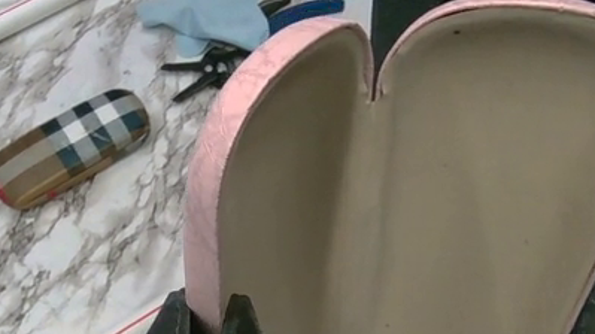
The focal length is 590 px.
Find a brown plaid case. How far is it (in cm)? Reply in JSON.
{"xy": [75, 145], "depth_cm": 53.2}
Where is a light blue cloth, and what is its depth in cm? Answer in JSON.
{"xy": [224, 11], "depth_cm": 62.8}
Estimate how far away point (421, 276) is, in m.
0.173
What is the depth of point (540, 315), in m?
0.159
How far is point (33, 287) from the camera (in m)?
0.518
